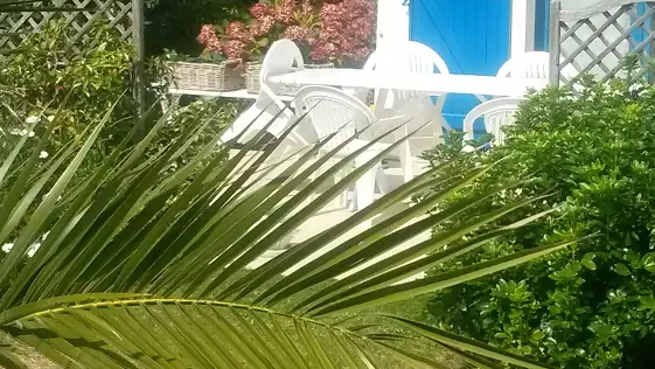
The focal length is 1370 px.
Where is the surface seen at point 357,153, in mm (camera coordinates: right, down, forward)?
(44, -45, 1989)

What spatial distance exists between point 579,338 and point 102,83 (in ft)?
11.0

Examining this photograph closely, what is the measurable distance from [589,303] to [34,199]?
2704 mm

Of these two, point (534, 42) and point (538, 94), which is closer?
point (538, 94)

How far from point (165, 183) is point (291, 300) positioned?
0.26 m

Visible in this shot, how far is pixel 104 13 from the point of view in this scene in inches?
300

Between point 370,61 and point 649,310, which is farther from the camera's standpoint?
point 370,61

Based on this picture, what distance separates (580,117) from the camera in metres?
4.65

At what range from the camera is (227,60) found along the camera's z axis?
11.7m

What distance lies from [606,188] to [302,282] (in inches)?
97.1

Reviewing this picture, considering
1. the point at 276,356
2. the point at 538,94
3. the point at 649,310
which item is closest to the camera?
the point at 276,356

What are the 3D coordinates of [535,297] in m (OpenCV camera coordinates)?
(0.68, 0.37, 4.44)

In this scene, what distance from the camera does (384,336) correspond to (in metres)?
2.00

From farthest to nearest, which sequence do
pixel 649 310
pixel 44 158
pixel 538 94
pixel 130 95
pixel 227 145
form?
pixel 130 95 > pixel 44 158 > pixel 538 94 > pixel 649 310 > pixel 227 145

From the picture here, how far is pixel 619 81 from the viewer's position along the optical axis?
4855mm

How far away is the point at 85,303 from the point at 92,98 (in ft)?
16.6

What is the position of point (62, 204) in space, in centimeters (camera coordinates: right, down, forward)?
(-44, 3, 233)

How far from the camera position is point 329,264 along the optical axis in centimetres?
205

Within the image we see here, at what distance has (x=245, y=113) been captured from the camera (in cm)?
791

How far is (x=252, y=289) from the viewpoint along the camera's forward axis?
6.71 feet

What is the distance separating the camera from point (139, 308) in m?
2.03

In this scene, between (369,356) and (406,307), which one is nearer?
(369,356)

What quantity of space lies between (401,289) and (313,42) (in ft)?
32.6
